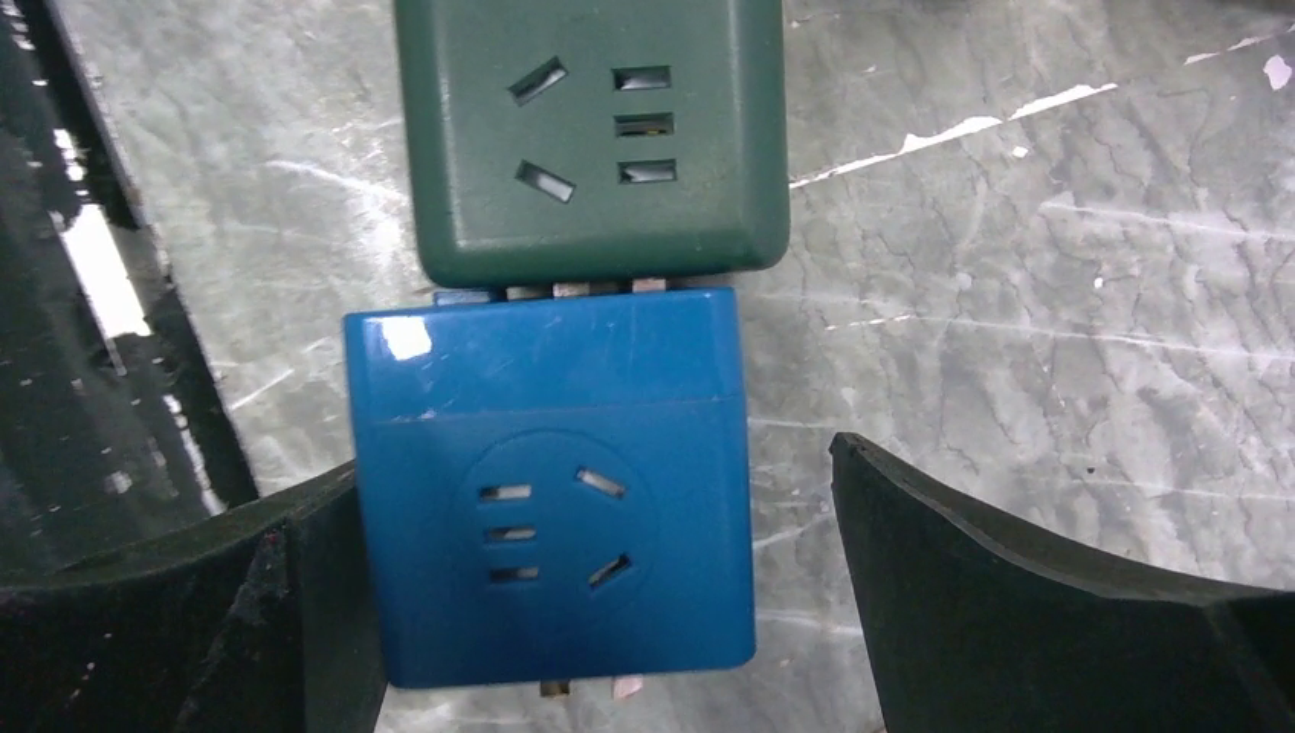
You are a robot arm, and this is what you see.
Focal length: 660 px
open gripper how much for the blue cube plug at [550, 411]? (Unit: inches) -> 2.2 in
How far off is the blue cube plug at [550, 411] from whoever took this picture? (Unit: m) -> 0.094 m
